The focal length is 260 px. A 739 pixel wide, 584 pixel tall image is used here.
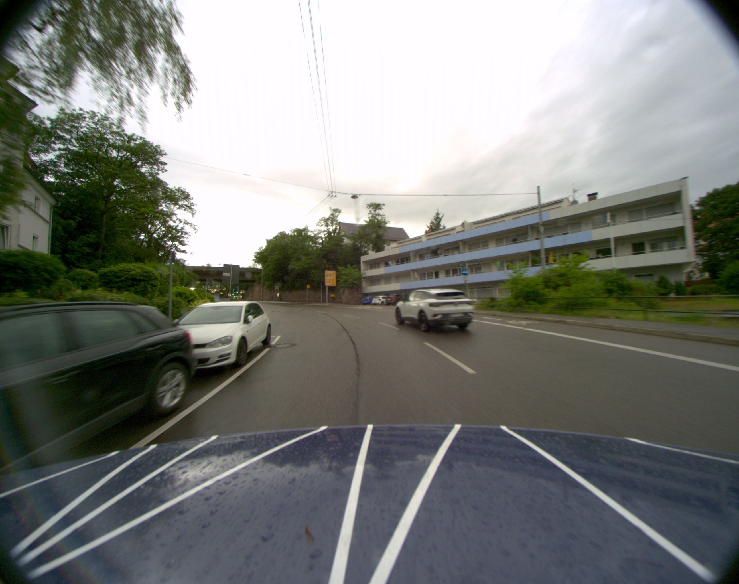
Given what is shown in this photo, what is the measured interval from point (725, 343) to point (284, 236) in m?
54.8

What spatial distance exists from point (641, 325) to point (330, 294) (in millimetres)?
40480

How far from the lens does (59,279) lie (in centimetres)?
733

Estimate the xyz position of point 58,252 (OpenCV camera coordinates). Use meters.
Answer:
(-27.35, -3.70, 22.71)

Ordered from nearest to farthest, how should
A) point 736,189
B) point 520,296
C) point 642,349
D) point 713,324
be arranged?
point 642,349 → point 713,324 → point 520,296 → point 736,189

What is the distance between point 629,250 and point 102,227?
51045 millimetres

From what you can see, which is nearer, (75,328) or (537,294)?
(75,328)

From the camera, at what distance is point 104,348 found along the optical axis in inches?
130

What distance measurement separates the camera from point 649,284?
64.3ft

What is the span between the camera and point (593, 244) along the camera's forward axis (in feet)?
80.8

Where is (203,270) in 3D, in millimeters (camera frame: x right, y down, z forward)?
(-44429, -6370, 68911)

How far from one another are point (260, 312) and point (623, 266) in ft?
94.2

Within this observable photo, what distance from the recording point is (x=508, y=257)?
98.4 ft

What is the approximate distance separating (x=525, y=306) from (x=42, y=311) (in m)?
17.2

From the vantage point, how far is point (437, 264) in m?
34.9

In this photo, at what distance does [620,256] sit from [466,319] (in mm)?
25149

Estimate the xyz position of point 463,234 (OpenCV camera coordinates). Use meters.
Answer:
(11.55, -7.48, 32.33)

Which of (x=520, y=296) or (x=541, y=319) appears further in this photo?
(x=520, y=296)

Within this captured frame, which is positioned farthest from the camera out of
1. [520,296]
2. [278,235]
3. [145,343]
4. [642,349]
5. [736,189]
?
[278,235]

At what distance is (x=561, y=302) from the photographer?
1285 cm

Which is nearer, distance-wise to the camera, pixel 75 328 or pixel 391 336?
pixel 75 328

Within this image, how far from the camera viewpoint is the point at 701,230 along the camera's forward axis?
30062mm

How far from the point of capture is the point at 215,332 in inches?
226
